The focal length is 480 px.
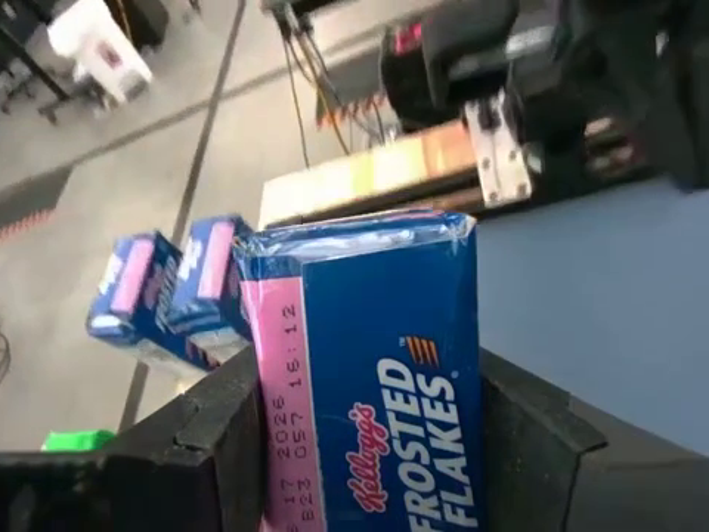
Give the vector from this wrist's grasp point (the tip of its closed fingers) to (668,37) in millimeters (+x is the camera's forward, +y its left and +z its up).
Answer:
(95, -126, 114)

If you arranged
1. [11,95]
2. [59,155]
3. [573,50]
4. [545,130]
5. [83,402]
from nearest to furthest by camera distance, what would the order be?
[573,50] → [545,130] → [83,402] → [59,155] → [11,95]

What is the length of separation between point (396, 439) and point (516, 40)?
204 mm

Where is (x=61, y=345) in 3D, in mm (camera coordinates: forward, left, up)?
(2150, 1389, -374)

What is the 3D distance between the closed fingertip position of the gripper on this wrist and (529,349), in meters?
0.391

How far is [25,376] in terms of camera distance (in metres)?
2.123

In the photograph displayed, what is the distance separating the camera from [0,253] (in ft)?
9.592

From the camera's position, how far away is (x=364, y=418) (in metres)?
0.079

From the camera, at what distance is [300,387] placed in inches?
3.12

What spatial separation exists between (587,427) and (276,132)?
8.245ft

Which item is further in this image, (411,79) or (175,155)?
(175,155)

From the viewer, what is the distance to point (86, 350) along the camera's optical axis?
205.5 centimetres

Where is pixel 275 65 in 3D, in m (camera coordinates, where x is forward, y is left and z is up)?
(2.852, 0.481, 1.203)

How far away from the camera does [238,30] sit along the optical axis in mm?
3375

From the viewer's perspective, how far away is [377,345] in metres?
0.077

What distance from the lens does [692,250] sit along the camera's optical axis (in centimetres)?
45.8

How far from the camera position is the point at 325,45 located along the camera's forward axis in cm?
273.6

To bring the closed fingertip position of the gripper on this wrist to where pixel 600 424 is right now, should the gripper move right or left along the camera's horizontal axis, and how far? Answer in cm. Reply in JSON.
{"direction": "right", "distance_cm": 3.2}

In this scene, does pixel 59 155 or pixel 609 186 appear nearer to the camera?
pixel 609 186

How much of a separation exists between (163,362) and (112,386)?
1812mm

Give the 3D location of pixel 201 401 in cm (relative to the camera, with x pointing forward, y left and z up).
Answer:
(7.0, 2.3, -2.0)

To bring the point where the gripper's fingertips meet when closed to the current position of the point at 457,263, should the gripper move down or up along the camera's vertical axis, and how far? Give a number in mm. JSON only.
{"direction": "up", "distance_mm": 20}

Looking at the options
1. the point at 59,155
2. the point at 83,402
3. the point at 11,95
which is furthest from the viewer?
the point at 11,95

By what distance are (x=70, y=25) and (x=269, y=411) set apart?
12.846 ft

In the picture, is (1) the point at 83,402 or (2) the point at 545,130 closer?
(2) the point at 545,130

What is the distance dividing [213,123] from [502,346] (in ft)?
8.684

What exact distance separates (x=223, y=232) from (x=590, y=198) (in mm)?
409
